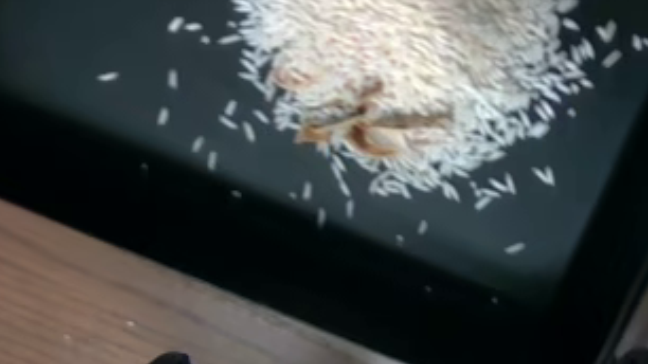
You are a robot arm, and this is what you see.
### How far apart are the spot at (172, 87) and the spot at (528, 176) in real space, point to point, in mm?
129 mm.

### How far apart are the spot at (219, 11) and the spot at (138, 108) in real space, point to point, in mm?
47 mm.

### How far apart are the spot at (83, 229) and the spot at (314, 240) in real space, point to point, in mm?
77 mm.

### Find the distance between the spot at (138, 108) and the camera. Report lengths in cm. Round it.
25 cm.

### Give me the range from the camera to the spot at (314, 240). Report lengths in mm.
253 mm.

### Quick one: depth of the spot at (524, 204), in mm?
233 mm.

